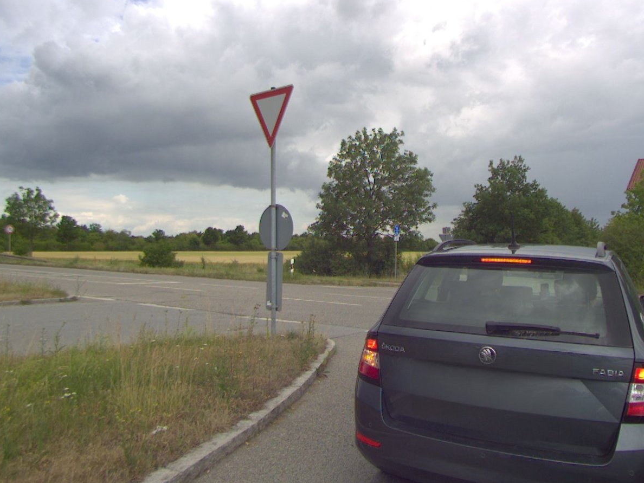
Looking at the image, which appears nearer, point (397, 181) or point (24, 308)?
point (24, 308)

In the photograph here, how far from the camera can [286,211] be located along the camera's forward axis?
7.06 m

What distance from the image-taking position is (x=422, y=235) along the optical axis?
32284mm

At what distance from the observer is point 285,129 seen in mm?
7158

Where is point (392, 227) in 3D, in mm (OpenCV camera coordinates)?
(3815, -739, 28654)

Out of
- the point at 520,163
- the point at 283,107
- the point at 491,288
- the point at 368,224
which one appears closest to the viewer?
the point at 491,288

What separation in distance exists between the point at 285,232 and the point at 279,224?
124 millimetres

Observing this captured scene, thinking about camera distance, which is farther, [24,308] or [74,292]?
[74,292]

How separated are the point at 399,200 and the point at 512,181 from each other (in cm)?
1813

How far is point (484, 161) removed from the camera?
43.6m

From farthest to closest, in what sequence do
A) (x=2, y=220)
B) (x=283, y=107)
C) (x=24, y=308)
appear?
(x=2, y=220), (x=24, y=308), (x=283, y=107)

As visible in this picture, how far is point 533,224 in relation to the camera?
44.0 metres

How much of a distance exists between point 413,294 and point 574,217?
73.8 meters

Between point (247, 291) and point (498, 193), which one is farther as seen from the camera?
point (498, 193)

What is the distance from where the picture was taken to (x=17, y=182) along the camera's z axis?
4970cm

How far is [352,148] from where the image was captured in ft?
101

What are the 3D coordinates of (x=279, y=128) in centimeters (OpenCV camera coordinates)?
(-54, -140, 683)

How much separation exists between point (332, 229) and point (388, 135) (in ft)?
21.3

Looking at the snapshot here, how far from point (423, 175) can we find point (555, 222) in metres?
38.1

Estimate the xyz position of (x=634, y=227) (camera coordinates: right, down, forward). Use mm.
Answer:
(17349, -744, 29119)

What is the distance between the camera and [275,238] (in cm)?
699

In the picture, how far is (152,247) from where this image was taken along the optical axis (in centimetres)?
4008

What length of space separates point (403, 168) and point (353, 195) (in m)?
5.26
